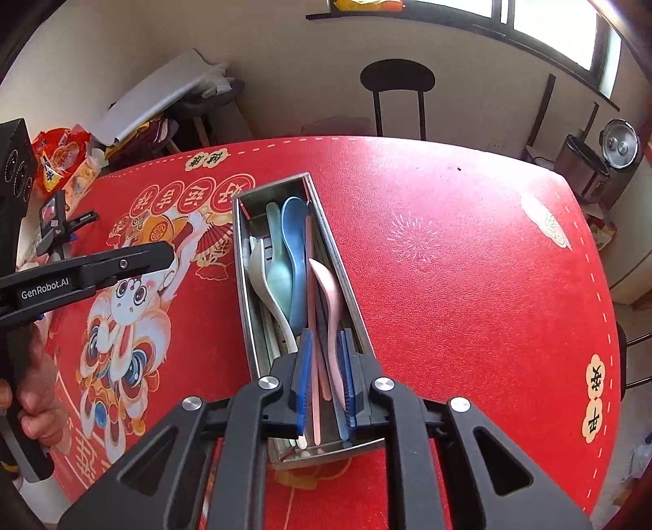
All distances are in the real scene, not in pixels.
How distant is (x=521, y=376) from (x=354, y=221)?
0.26 metres

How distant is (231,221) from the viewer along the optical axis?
318 mm

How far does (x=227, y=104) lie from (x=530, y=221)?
1.20 metres

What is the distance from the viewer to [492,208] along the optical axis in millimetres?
279

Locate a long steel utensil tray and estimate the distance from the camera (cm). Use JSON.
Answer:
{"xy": [346, 285], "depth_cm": 20.7}

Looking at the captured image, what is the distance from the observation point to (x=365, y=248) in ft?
0.89

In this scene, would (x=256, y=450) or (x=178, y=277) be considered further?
(x=178, y=277)

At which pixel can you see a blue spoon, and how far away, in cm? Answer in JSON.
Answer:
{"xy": [296, 244], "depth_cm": 26.1}

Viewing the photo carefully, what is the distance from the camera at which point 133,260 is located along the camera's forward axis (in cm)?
11.6

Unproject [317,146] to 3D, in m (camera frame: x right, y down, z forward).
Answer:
(-0.011, -0.204, 0.377)

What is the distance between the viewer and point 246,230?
0.927 feet

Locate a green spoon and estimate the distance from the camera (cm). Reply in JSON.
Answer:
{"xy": [279, 269], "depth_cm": 24.9}

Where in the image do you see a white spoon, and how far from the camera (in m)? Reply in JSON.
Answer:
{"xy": [264, 285], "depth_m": 0.221}

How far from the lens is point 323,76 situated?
2.704ft

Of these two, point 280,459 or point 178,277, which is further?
point 178,277

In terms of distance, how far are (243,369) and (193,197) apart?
290mm

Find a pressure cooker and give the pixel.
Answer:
(619, 143)

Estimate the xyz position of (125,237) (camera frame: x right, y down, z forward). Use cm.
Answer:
(-36.1, -6.2, 34.7)

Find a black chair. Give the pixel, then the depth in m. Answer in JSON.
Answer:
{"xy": [397, 75], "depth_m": 0.585}

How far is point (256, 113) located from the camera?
1.01m

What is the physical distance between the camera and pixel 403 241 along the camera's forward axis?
271 millimetres

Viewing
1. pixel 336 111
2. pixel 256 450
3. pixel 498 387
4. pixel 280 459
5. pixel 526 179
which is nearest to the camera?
pixel 256 450

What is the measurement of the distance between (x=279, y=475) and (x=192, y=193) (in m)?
0.41
